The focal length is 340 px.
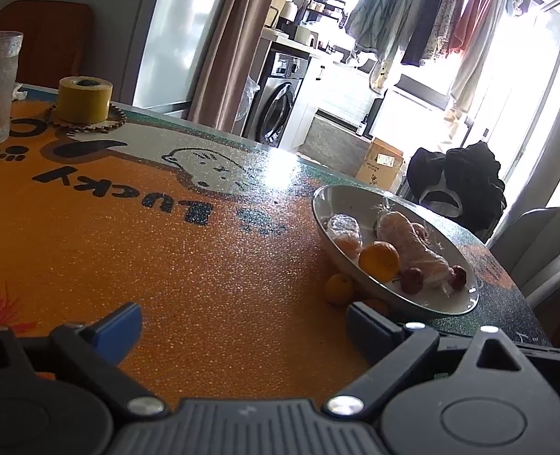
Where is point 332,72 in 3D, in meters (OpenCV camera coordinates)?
(0.463, -1.291, 2.637)

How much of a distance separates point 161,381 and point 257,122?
5.624ft

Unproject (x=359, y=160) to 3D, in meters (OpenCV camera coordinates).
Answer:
(0.673, -0.556, 2.764)

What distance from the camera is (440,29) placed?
63.67 inches

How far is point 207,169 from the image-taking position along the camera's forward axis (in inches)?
15.71

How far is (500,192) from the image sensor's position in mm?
1120

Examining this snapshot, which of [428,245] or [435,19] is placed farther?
[435,19]

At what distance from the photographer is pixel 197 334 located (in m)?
0.202

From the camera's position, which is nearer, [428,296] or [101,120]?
[428,296]

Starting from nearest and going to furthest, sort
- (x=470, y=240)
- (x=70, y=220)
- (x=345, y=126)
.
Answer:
(x=70, y=220)
(x=470, y=240)
(x=345, y=126)

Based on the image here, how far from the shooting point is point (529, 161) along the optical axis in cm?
120.3

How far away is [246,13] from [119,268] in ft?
3.769

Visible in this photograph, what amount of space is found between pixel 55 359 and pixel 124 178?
27.4cm

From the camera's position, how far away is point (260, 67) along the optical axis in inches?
59.27

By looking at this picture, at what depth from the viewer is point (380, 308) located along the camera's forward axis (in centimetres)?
26.1

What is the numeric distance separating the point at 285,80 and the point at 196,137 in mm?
1521

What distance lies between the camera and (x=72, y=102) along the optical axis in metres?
0.367

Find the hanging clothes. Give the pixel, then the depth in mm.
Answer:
(429, 19), 1644 mm
